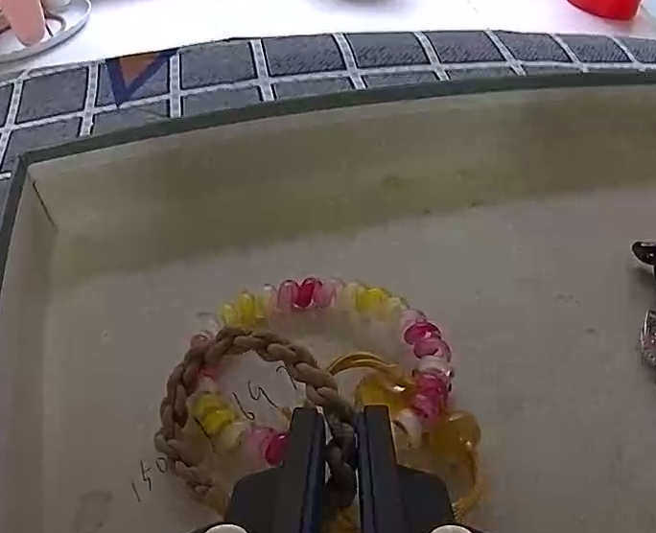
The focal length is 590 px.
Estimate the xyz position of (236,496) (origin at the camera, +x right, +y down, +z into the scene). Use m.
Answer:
(-0.016, 0.039, 0.096)

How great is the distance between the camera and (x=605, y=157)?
0.754 feet

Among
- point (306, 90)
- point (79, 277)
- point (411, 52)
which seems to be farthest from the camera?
point (411, 52)

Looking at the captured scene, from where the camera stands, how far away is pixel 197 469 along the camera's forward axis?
140 mm

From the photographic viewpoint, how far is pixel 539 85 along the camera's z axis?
0.219 meters

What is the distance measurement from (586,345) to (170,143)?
153 mm

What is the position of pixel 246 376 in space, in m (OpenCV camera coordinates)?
(-0.022, 0.029, 0.154)

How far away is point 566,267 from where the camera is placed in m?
0.193

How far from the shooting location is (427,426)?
140 mm

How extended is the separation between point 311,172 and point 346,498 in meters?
0.121

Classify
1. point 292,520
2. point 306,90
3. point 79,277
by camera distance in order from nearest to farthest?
point 292,520, point 79,277, point 306,90

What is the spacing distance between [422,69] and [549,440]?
19.5 centimetres

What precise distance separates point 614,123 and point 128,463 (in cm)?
22.7

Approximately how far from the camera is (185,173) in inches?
7.89

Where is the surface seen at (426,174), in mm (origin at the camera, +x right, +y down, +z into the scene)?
(37, -34, 217)

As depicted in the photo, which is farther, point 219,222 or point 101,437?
point 219,222

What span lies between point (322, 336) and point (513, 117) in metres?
0.119

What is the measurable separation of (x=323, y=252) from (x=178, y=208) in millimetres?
54

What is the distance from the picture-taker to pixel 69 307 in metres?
0.182

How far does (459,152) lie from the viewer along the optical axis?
21.8 cm

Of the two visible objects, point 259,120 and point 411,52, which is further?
point 411,52

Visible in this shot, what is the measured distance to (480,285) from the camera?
0.618 feet
